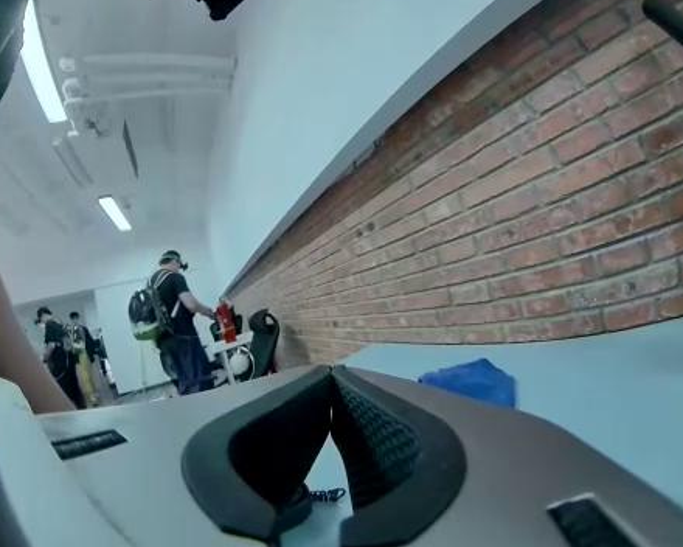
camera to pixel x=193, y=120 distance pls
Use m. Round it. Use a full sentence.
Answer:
From the lens, pixel x=193, y=120 is about 1.94 m away.
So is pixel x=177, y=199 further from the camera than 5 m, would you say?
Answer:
no
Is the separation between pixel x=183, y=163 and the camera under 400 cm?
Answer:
yes
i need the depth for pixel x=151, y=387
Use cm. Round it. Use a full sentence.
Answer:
The depth of pixel x=151, y=387 is 303 cm.
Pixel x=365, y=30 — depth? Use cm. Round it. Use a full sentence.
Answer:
The camera sees pixel x=365, y=30 at a depth of 44 cm.
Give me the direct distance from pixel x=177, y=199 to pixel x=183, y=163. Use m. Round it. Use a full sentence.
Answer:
A straight line from pixel x=177, y=199 to pixel x=183, y=163 would be 0.97 m long.
